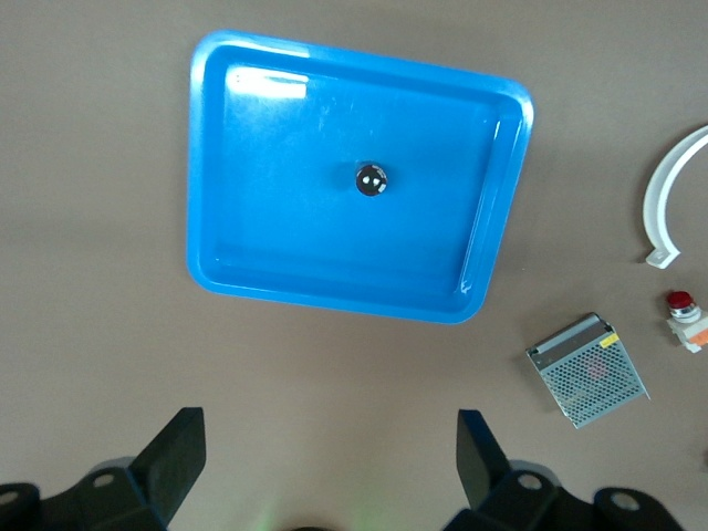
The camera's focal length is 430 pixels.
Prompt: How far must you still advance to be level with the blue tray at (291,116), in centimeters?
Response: 29.7 cm.

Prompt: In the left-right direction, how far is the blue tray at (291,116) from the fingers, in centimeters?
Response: Left 5.9 cm.

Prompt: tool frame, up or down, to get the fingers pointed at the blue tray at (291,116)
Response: Up.

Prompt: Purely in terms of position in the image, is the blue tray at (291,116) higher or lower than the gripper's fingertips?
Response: Higher.

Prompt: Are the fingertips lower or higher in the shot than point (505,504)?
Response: Higher.

